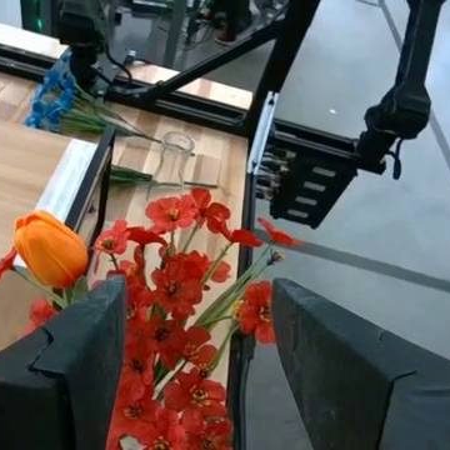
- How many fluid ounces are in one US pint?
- 16 fluid ounces
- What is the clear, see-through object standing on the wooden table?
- A glass vase
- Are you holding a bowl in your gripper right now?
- No, I can't see a bowl in my gripper.
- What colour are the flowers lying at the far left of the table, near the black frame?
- Blue
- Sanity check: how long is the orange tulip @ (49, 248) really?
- 4.5 cm
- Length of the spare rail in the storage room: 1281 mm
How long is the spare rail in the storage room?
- The spare rail in the storage room is 1281 mm long.
